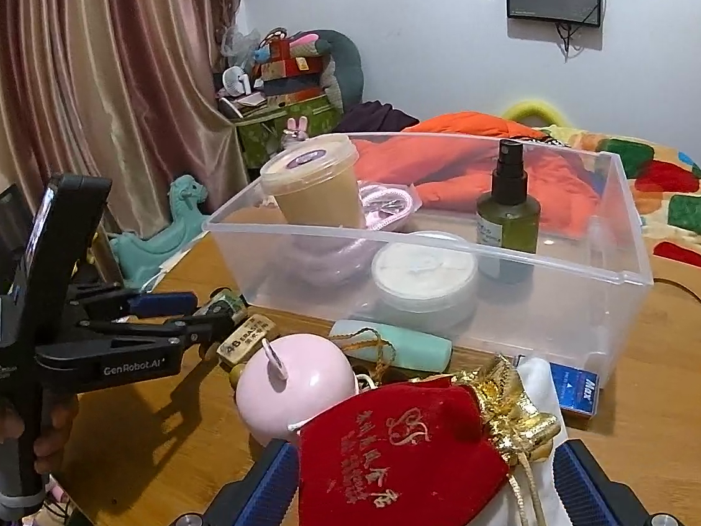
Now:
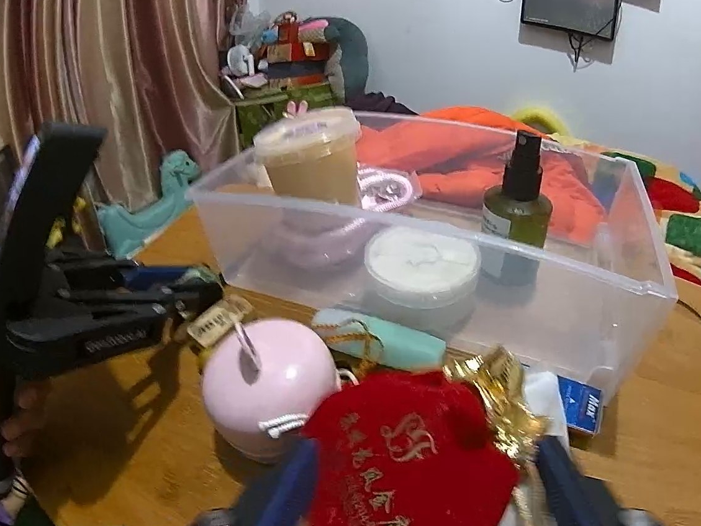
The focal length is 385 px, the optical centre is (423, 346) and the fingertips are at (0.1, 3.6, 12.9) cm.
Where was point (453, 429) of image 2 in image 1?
[448, 422]
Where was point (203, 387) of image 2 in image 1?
[236, 398]
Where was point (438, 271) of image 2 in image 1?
[439, 278]
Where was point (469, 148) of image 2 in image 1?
[461, 156]
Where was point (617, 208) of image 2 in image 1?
[606, 202]
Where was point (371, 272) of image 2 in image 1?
[378, 284]
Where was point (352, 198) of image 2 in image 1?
[356, 218]
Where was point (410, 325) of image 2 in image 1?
[418, 328]
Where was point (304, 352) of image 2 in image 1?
[324, 361]
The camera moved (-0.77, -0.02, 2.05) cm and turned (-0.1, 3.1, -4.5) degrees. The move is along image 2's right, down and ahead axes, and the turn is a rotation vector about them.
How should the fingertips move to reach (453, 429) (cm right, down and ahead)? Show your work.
Same point in image 1: (448, 422)
Lens distortion: small
Without the rotation = (448, 422) rotated by (0.1, -3.1, 4.5) degrees = (421, 422)
Shift in x = 421 - 453 = -32 px
Pixels from centre = 421 - 423 = -2 px
Depth = (focal length * move right - pixels from centre * move ahead) / shift = (385 * (-0.77) - (-2) * 2.05) / (-32) = (-296.45 - (-4.1)) / (-32) = -292.35 / (-32) = 9.1 cm
Right of the camera = (x - centre x) * depth / focal length = (453 - 423) * 9.1 / 385 = 0.7 cm
Down from the camera = (y - centre y) * depth / focal length = (429 - 346) * 9.1 / 385 = 2.0 cm
From the fingertips = (right, down, depth) - fingertips = (0.7, 2.0, 9.1) - (0.1, 3.6, 12.9) = (0.6, -1.6, -3.8) cm
If I closed now, would that point be between the fingertips? no
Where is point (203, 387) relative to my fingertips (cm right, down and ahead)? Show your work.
Same point in image 1: (236, 398)
Lens distortion: too large to triangulate
Depth by eye ~ 14.3 cm
Right of the camera ~ -9.3 cm
Down from the camera ~ 1.7 cm
From the fingertips = (right, down, depth) - fingertips = (-9.3, 1.7, 14.3) - (0.1, 3.6, 12.9) = (-9.4, -1.9, 1.4) cm
If I closed now, would that point be between the fingertips? no
